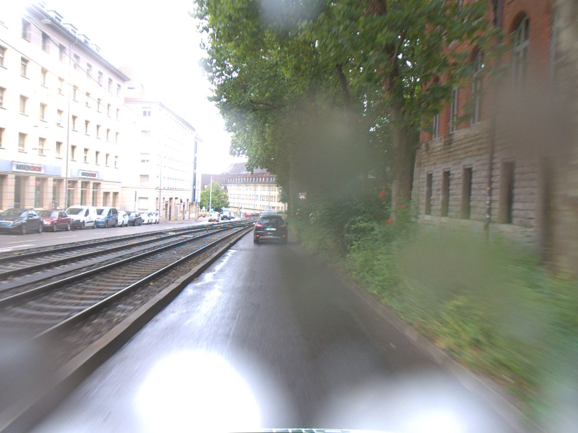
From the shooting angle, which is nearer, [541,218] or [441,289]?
[441,289]

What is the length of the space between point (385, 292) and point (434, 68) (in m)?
4.76

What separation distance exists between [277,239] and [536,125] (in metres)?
16.5

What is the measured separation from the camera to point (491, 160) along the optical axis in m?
20.0

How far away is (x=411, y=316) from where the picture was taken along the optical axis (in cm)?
726

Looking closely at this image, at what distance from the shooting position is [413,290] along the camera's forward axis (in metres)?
8.24

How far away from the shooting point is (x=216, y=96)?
31.9 meters

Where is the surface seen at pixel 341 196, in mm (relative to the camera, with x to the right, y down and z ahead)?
(1720, -633, 19066)

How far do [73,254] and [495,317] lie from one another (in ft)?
58.8

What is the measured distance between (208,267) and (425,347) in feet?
33.7

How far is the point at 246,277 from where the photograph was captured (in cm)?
1468

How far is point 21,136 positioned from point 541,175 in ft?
132

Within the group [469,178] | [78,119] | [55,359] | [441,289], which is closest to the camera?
[55,359]

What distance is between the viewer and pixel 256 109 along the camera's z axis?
33.4 metres

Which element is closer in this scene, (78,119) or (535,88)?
(535,88)

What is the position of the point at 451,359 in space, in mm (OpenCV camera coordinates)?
(1645, 1384, 5964)

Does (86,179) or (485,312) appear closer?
(485,312)

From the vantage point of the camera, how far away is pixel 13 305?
30.5 feet

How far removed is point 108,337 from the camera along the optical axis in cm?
661

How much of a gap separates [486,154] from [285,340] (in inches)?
603

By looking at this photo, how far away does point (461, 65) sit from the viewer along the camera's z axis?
11.7 m

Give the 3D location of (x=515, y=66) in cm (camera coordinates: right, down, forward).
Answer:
(412, -259, 1070)

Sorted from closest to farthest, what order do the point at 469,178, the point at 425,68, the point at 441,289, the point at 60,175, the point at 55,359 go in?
1. the point at 55,359
2. the point at 441,289
3. the point at 425,68
4. the point at 469,178
5. the point at 60,175
